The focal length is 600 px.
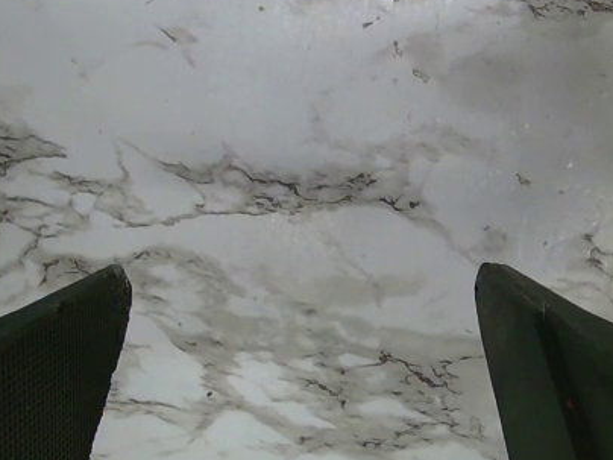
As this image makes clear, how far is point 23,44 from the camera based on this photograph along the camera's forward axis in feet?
0.75

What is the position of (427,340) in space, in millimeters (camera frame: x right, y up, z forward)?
(49, -44, 240)

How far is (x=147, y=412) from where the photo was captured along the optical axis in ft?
0.89

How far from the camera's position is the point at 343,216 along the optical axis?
0.23 meters

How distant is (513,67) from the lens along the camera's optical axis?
203 mm

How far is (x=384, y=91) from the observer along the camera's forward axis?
21.2 cm

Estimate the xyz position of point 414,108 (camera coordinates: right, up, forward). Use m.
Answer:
(0.039, 0.044, 0.213)

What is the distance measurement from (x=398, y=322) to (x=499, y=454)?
0.07 m

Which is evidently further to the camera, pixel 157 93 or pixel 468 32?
pixel 157 93

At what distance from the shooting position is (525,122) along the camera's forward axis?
0.682 ft

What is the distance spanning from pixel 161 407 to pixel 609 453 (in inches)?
8.70

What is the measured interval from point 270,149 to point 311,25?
4.8 centimetres

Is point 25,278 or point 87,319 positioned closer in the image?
point 87,319

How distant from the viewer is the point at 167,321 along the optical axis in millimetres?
255

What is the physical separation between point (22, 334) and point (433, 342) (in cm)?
17.3

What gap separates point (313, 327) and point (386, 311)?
0.03 metres

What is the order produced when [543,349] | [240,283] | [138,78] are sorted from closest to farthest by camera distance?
1. [543,349]
2. [138,78]
3. [240,283]

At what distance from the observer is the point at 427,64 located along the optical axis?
0.21m

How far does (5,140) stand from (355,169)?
141 millimetres

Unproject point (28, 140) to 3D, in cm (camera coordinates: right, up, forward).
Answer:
(-11.1, 3.6, 24.0)

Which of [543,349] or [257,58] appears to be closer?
[543,349]

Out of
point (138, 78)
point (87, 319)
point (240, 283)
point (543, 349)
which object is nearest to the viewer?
point (543, 349)

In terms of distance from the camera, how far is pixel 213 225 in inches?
9.39
